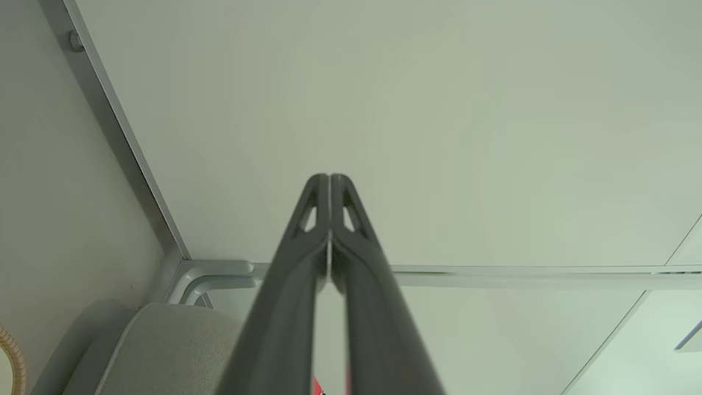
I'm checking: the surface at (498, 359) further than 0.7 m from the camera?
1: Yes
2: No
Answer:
1
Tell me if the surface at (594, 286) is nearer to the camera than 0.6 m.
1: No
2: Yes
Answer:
1
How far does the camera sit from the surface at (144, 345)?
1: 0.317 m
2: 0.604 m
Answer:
2
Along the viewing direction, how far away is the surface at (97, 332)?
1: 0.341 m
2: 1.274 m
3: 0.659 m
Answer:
3
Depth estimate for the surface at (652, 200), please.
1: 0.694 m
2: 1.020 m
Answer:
1
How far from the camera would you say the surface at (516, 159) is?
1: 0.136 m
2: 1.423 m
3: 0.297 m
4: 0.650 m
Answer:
4
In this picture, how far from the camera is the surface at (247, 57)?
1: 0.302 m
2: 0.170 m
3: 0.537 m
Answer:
3
